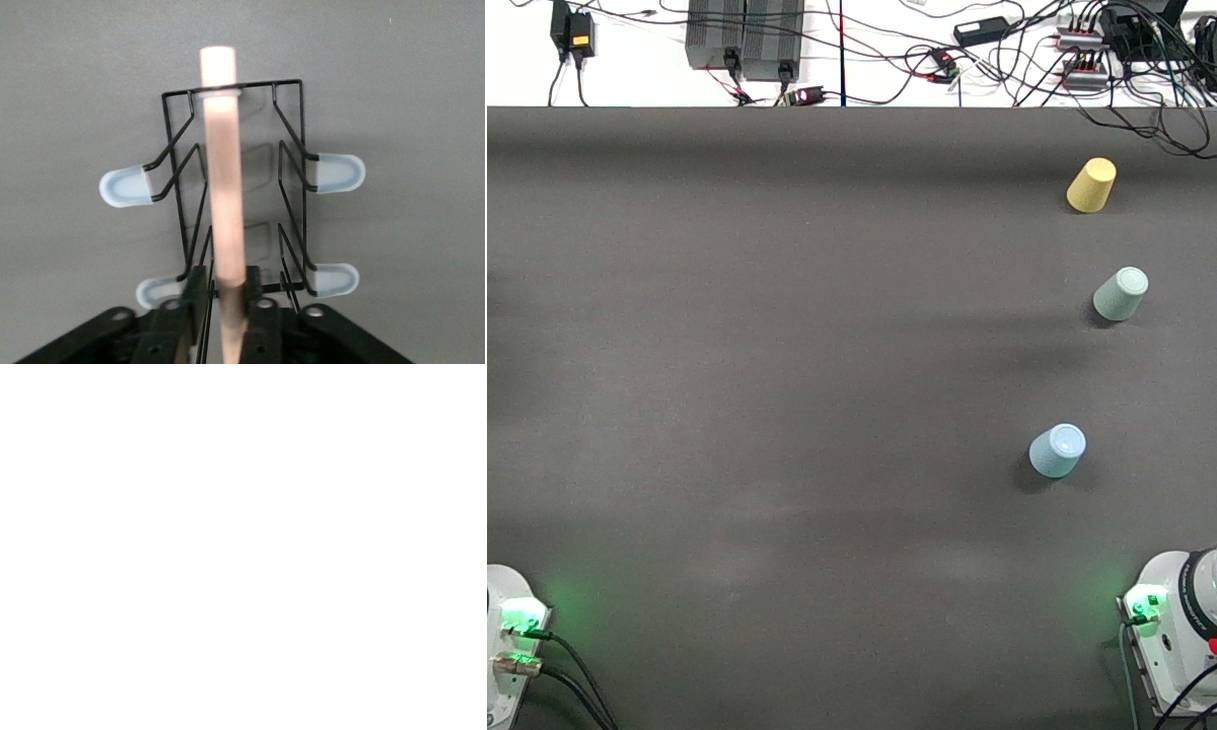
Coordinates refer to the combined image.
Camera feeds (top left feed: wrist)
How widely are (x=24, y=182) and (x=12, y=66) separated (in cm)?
11.0

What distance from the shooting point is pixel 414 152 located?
29.8 centimetres

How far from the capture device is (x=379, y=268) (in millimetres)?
336

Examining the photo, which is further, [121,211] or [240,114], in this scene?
[121,211]

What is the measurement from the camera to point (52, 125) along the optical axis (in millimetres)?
281

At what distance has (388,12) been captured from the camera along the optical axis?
10.24 inches

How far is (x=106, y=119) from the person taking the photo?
280mm

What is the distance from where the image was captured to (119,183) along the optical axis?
14.4cm

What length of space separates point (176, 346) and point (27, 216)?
29.7cm

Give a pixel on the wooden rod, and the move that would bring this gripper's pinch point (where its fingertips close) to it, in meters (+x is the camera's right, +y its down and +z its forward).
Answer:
[224,174], offset (0.002, -0.067, -0.042)

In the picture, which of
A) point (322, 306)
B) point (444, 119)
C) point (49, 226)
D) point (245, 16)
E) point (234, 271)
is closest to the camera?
point (322, 306)

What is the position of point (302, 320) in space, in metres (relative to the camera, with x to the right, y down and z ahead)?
(0.022, 0.052, 0.112)

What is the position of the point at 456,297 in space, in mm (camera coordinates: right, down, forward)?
(255, 135, 350)

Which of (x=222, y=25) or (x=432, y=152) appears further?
(x=432, y=152)

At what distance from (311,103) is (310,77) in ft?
0.077

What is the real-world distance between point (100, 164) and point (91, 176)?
0.017 meters

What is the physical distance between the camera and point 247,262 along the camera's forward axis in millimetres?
329

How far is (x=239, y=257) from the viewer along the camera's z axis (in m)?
0.134
